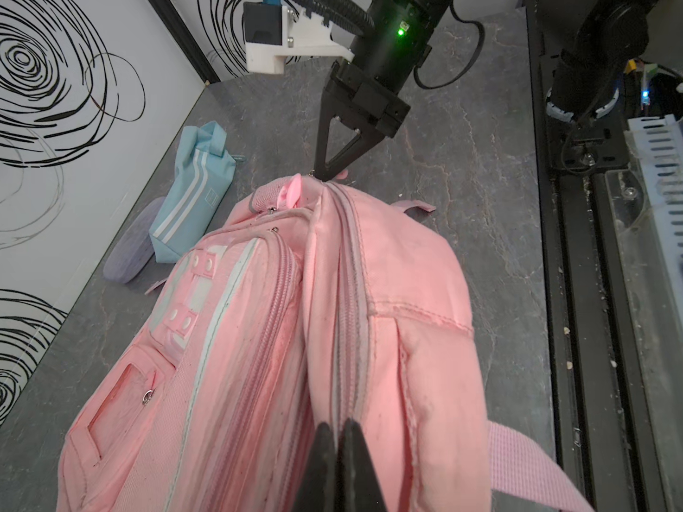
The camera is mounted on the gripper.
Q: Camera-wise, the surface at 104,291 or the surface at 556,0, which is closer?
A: The surface at 556,0
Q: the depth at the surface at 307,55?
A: 26.1 centimeters
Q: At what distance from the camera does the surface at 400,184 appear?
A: 42.7 centimeters
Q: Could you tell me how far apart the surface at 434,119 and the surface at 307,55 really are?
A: 26.7 centimeters
